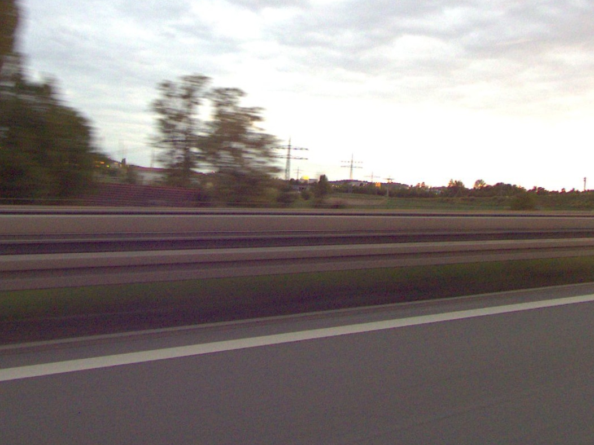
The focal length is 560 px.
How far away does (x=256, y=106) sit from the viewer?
5432 cm

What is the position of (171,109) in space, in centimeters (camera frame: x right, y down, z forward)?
(-1572, -1350, 6751)

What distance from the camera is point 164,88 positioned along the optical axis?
67.3 meters

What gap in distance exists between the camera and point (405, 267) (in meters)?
9.97

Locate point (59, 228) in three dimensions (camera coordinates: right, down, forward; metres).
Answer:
(-2.56, 0.07, 5.72)

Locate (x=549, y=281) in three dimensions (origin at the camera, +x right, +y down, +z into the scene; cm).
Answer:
(443, 100, 1059)

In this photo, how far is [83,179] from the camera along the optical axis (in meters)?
46.1

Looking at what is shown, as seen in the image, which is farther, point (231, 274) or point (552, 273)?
point (552, 273)

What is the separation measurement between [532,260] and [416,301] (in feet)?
15.5

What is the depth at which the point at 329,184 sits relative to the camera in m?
61.3

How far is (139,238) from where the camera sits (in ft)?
30.0

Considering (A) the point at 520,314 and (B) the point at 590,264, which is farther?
(B) the point at 590,264

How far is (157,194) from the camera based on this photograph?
175ft

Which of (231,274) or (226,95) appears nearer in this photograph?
(231,274)

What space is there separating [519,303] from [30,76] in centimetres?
4874

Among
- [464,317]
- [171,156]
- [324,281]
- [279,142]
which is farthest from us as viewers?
[171,156]

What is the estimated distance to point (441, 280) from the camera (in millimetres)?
9812

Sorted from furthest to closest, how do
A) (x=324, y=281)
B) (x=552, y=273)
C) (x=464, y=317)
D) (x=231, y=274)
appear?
1. (x=552, y=273)
2. (x=324, y=281)
3. (x=464, y=317)
4. (x=231, y=274)

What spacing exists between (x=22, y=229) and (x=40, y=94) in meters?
44.7

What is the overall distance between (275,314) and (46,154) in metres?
42.2

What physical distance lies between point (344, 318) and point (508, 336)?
5.93ft

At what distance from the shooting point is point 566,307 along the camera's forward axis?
839 centimetres

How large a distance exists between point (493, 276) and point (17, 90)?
4560 centimetres
